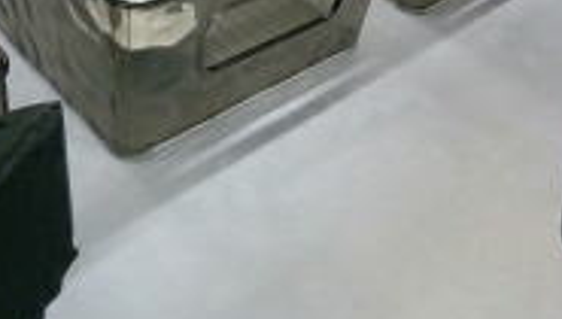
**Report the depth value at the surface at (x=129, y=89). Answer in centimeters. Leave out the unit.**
23.9

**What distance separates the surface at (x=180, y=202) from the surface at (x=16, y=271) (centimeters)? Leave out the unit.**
18.1

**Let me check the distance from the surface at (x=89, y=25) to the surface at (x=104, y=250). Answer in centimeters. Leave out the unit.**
8.0

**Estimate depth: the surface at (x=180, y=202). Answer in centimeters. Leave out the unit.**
25.7

